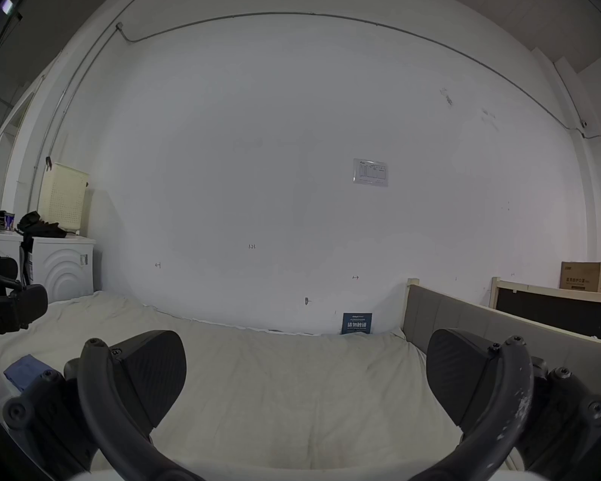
Question: Please report the distance between the lens and pixel <217, 275>. No need to be exact. Tell me briefly.
Answer: Its depth is about 1.2 m.

Question: Determine whether pixel <376, 170> is positioned at a distance of less than 1.7 m from the camera.
Answer: Yes.

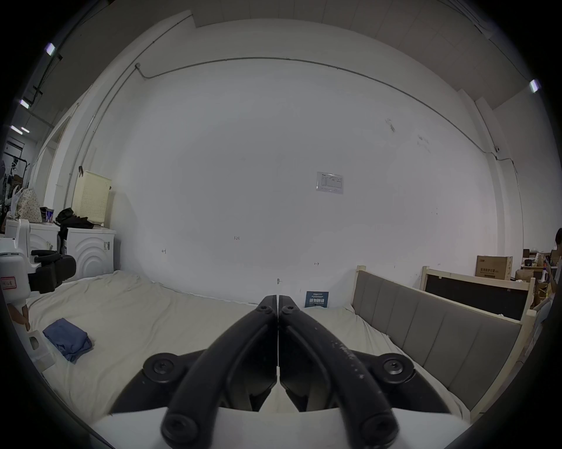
Question: Please report the distance between the lens and pixel <178, 103>. No need to be exact. Tell me briefly.
Answer: Its depth is about 1.3 m.

Question: Determine whether pixel <309, 141> is positioned at a distance of less than 0.98 m from the camera.
Answer: No.

